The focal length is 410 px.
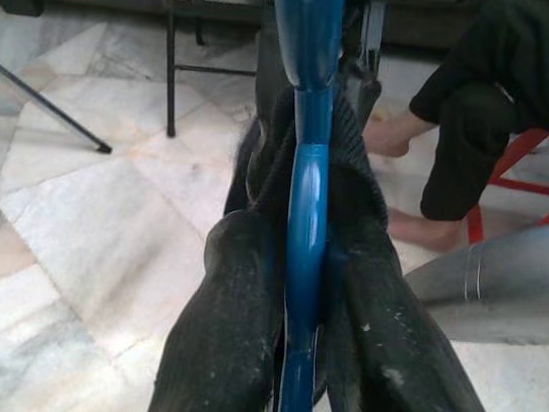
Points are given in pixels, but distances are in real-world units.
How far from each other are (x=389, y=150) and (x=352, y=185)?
2.842ft

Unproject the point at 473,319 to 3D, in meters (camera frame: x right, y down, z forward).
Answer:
(0.174, 0.099, 0.355)

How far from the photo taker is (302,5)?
0.065m

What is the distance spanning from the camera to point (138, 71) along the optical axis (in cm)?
122.5

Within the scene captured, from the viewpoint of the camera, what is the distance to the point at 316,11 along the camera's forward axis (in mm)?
65

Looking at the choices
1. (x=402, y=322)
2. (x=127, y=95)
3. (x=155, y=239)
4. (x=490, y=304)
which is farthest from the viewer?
(x=127, y=95)

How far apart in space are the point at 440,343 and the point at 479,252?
336 mm

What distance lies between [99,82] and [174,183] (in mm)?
437

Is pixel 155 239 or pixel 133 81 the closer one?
pixel 155 239

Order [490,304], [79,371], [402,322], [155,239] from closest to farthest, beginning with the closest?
[402,322]
[490,304]
[79,371]
[155,239]

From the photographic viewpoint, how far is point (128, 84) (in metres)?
1.190

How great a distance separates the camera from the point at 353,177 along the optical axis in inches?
3.97

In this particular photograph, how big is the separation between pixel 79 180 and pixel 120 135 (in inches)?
6.67

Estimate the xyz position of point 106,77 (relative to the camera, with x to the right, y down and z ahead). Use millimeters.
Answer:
(-504, -383, 1200)

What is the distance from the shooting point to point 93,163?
102.8 centimetres

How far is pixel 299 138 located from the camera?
0.284 ft

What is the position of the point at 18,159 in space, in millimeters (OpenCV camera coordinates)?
(-658, -119, 1016)

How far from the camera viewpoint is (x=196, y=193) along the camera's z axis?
101.0 centimetres

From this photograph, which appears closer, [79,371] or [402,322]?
[402,322]

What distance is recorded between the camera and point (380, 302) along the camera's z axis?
0.209ft

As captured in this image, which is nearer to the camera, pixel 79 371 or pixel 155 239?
pixel 79 371

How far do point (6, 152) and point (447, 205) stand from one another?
1071 millimetres

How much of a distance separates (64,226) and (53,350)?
28.6cm
